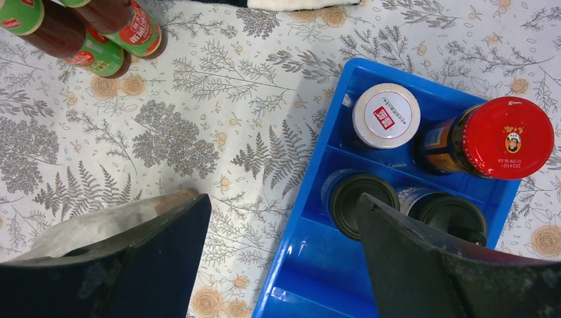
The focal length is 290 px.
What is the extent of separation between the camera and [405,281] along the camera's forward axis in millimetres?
89

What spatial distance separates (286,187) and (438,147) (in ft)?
0.595

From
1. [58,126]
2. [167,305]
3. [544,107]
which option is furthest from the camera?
[58,126]

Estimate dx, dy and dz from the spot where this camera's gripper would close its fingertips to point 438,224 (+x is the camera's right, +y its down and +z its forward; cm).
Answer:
(13.6, 3.6, 9.8)

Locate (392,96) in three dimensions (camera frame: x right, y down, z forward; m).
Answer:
(0.101, -0.061, 0.264)

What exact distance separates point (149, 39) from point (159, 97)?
0.073 metres

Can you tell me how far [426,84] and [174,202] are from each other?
30.0cm

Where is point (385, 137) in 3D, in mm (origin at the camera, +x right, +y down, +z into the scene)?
(95, -23, 265)

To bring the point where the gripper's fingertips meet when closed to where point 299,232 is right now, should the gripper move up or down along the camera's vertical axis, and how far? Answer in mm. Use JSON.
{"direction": "down", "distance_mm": 72}

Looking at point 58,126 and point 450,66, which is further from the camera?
point 58,126

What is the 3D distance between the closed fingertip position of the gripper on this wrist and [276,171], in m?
0.224

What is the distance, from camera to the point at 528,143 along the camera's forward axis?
0.219 meters

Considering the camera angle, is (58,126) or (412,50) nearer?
(412,50)

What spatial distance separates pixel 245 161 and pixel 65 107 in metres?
0.262

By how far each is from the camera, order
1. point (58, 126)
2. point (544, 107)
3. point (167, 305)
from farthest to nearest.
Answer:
1. point (58, 126)
2. point (544, 107)
3. point (167, 305)

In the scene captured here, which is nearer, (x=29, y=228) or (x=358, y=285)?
(x=358, y=285)

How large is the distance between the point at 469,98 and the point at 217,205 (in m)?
0.310

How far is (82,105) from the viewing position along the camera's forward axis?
390 millimetres

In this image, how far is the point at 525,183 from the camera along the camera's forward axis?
1.162ft

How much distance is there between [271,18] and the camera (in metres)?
0.374

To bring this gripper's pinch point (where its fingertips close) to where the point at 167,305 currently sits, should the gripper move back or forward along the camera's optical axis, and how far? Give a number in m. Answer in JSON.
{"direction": "back", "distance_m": 0.053}

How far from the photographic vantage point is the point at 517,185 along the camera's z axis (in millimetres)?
273

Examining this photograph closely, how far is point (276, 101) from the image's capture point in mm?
373

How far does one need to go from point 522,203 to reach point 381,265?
1.173ft

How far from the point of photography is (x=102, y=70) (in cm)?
35.3

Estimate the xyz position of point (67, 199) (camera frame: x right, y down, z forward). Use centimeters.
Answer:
(-29.8, 5.1, 39.1)

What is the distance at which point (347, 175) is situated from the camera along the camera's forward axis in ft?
0.893
